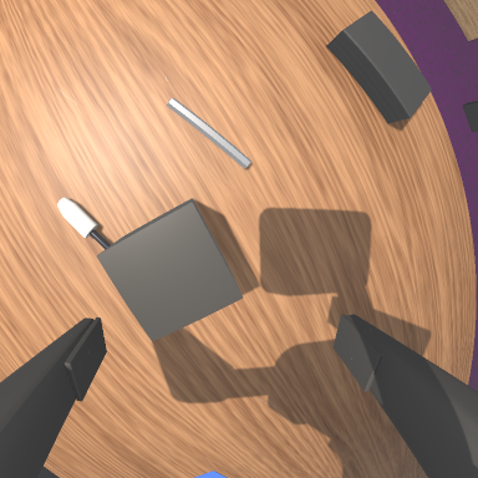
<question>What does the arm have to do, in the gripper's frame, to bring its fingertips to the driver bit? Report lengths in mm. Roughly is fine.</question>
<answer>5 mm to the left, then 85 mm up, then 47 mm forward</answer>
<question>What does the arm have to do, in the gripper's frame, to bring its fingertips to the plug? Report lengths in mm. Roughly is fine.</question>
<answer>71 mm to the left, then 41 mm up, then 40 mm forward</answer>
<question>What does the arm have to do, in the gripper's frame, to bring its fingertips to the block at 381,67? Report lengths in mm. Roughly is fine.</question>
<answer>92 mm to the right, then 131 mm up, then 33 mm forward</answer>
